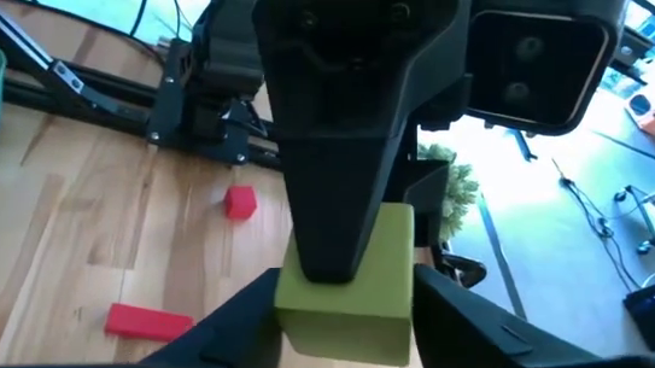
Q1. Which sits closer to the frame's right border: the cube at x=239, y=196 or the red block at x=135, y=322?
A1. The cube.

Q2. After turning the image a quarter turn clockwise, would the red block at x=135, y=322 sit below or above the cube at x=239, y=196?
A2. Above.

